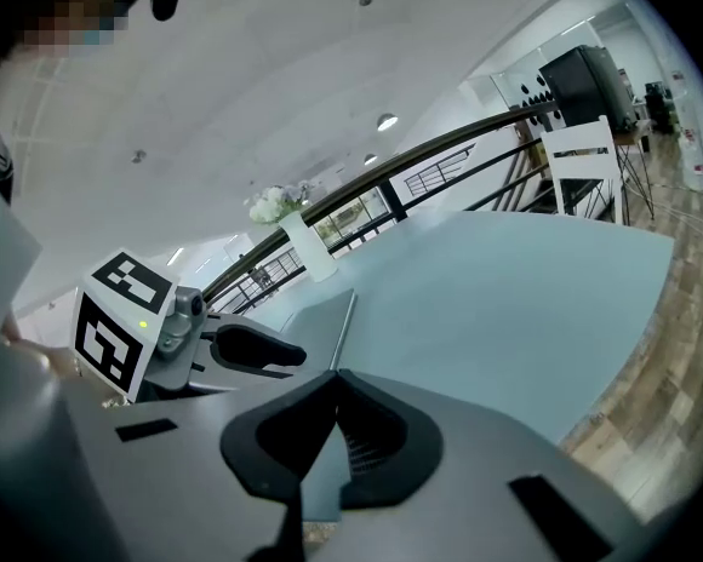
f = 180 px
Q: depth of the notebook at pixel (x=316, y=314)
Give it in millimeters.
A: 353
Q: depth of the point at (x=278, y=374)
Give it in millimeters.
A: 144
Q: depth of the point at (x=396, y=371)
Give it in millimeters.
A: 165
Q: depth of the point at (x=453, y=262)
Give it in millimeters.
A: 277
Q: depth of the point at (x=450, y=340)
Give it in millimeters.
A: 162
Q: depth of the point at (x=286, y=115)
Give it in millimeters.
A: 3037
